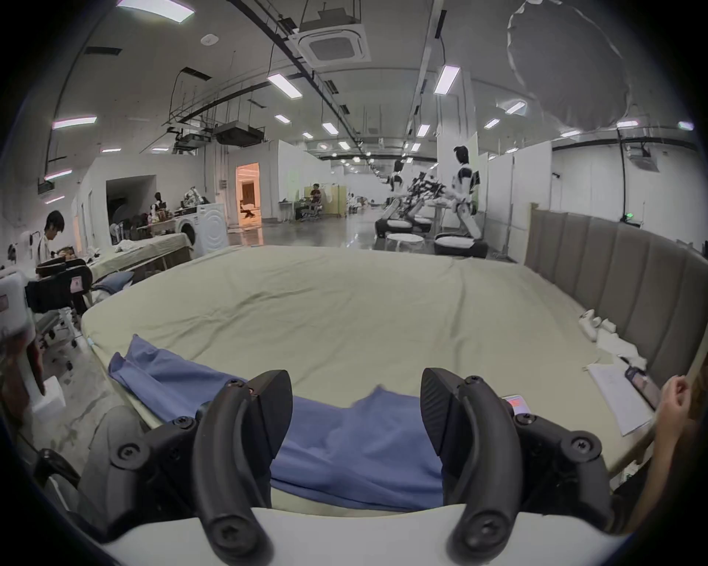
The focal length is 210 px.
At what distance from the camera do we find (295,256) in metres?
1.025

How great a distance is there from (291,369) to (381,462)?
0.692ft

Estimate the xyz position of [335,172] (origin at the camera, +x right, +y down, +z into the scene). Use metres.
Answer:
(-0.730, -4.450, 7.704)

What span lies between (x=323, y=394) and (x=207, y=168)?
8921mm

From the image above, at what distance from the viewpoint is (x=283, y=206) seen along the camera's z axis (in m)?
7.101

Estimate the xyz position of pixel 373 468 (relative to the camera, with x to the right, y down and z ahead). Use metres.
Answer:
(0.021, 0.197, 0.165)

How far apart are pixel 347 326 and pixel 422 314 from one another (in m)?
0.193

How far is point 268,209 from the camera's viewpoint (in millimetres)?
7098

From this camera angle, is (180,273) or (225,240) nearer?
(180,273)

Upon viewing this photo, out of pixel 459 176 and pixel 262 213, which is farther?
pixel 262 213

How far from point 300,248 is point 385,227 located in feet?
9.813

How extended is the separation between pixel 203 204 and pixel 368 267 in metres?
2.895

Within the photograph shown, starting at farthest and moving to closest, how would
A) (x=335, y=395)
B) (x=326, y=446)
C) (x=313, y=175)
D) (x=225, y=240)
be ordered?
(x=313, y=175), (x=225, y=240), (x=335, y=395), (x=326, y=446)

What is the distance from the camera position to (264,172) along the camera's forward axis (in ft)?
21.576

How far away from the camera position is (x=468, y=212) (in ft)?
7.635

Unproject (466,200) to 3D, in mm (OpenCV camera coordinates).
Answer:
(1342, -989, 2155)

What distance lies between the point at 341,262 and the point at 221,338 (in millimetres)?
617

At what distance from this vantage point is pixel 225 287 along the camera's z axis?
639 millimetres

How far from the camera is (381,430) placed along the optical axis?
209mm

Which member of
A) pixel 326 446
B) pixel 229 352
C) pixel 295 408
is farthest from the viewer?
pixel 229 352

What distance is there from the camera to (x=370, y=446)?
0.189 metres

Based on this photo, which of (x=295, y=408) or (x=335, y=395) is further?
(x=335, y=395)

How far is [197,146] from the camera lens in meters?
5.160
